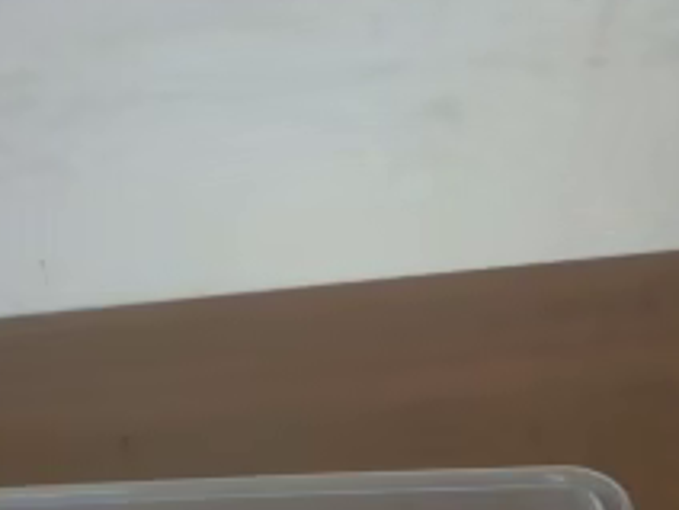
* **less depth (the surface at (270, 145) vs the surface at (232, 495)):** The surface at (232, 495).
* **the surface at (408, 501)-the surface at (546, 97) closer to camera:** The surface at (408, 501).
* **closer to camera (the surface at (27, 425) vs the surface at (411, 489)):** The surface at (411, 489).
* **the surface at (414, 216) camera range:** 639 millimeters.
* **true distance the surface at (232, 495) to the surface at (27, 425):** 318 millimeters.
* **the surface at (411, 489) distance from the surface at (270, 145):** 400 millimeters.
